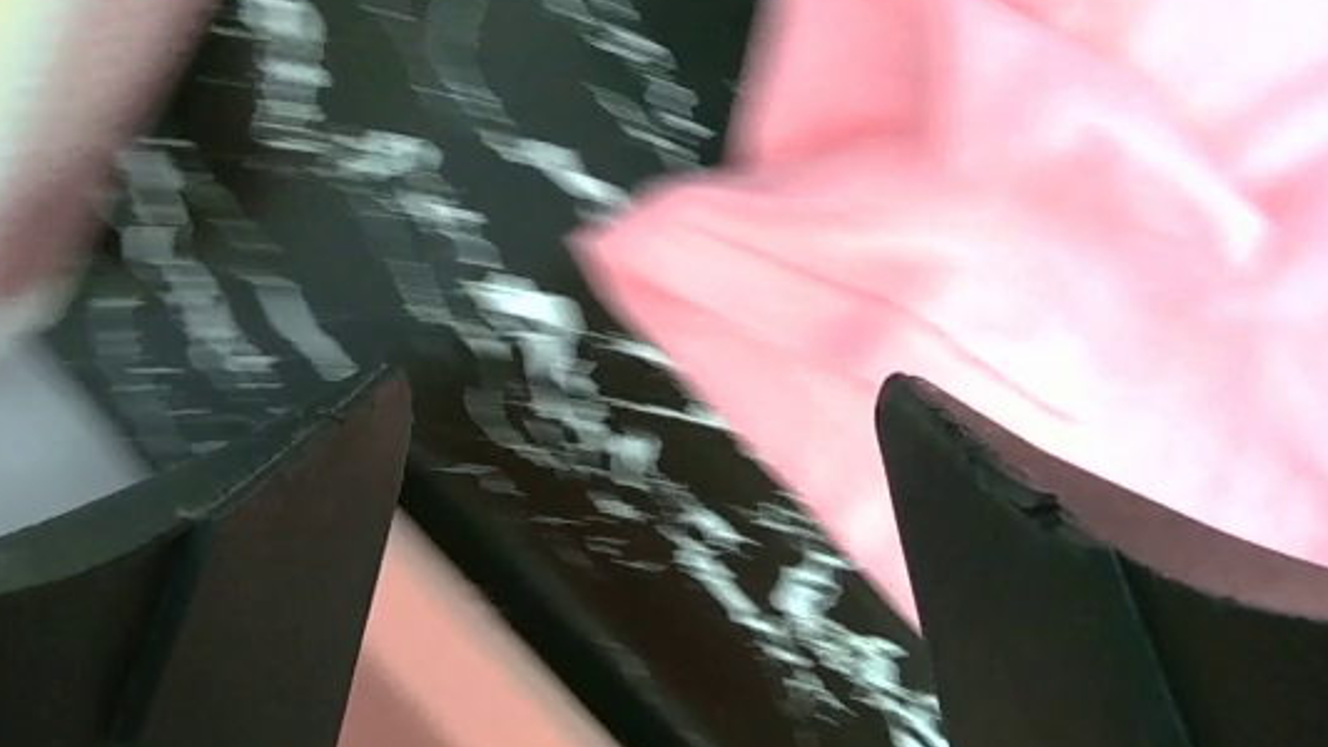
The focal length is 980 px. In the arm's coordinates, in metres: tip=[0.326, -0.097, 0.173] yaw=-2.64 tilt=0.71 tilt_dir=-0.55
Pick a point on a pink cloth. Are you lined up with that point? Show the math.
Pink cloth: pixel (1090, 160)
Spot straight below the gripper: (844, 218)
Offset right in the picture ≈ 0.062 m
Offset up in the picture ≈ 0.022 m
Picture right, in the arm's axes = (cos(yaw), sin(yaw)) = (cos(-2.64), sin(-2.64)) = (-0.877, -0.481)
Picture up, in the arm's axes = (-sin(yaw), cos(yaw)) = (0.481, -0.877)
Move = offset right × picture right + offset up × picture up = 0.062 × (-0.877, -0.481) + 0.022 × (0.481, -0.877) = (-0.044, -0.049) m
New position = tip + move = (0.326, -0.097) + (-0.044, -0.049) = (0.282, -0.146) m
Distance to move = √((-0.044)² + (-0.049)²) = 0.066 m
Lined up (within 0.02 m)? 0.066 ≥ 0.02, so no
